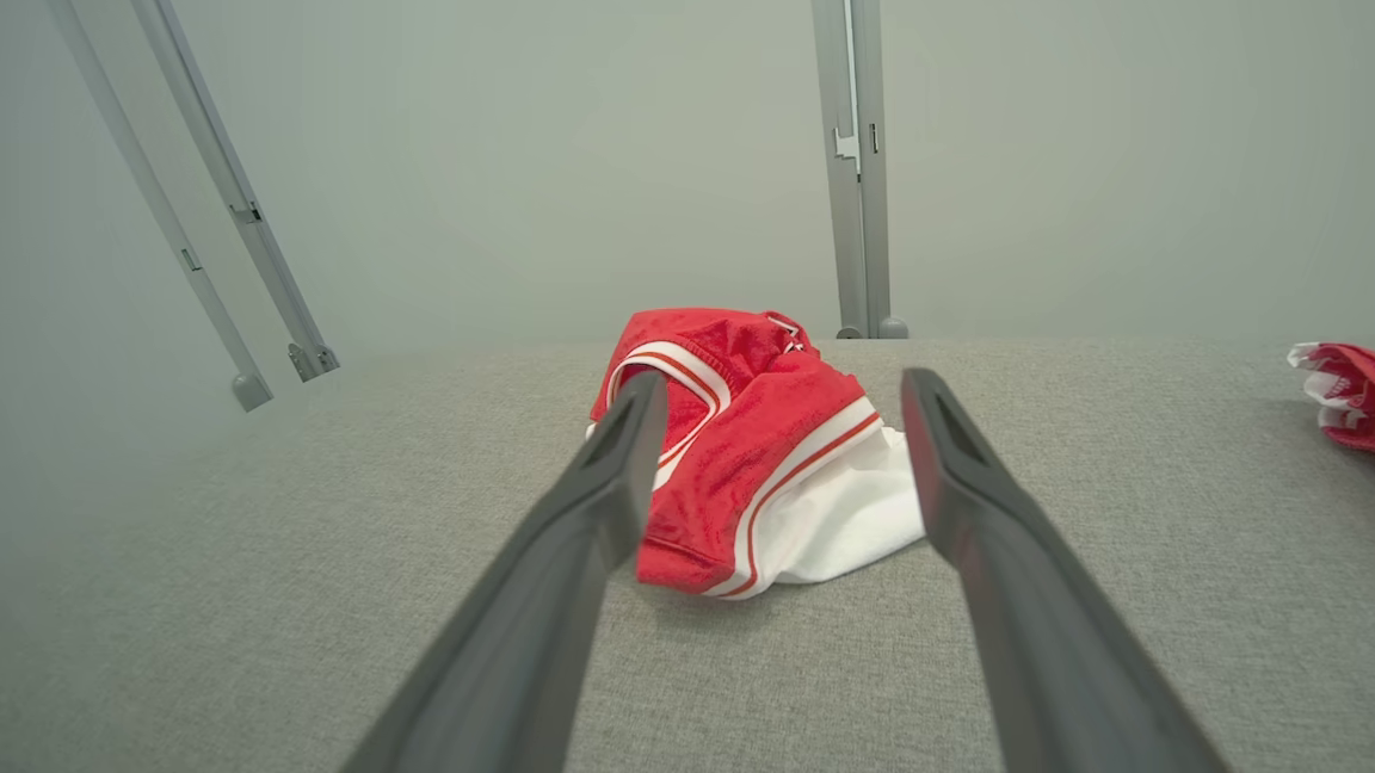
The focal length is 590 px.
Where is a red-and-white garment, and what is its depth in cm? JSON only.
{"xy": [787, 490], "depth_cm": 26.9}
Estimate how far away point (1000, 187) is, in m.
0.708
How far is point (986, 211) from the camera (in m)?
0.725
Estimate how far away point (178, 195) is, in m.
0.878
